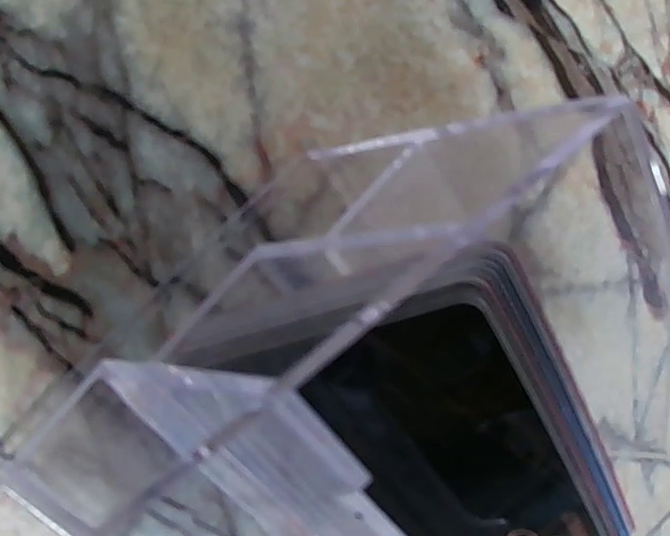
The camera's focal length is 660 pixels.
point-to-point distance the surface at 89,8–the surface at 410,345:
8.3 centimeters
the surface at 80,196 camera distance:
11.2 centimeters
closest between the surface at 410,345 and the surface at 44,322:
the surface at 410,345
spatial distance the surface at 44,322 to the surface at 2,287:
1.1 centimeters
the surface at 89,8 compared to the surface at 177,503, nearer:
the surface at 89,8
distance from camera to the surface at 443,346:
8.4 centimeters
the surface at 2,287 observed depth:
10.7 centimeters
